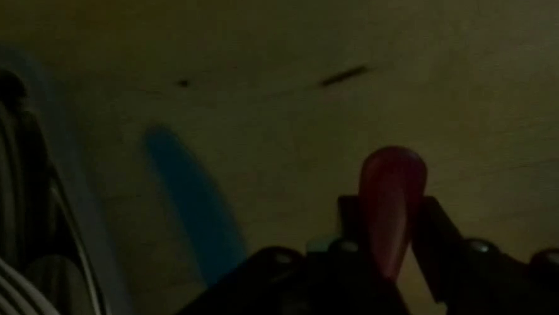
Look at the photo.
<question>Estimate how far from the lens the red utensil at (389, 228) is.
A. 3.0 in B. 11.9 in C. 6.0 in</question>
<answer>C</answer>
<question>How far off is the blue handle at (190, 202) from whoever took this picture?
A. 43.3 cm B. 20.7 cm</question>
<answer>B</answer>
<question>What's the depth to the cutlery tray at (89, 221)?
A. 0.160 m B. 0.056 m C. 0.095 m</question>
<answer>A</answer>
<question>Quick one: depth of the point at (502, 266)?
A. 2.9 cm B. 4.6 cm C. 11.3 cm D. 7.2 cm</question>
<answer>C</answer>
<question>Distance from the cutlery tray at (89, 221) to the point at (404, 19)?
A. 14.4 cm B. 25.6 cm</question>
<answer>A</answer>
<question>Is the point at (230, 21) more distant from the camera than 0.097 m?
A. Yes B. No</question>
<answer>A</answer>
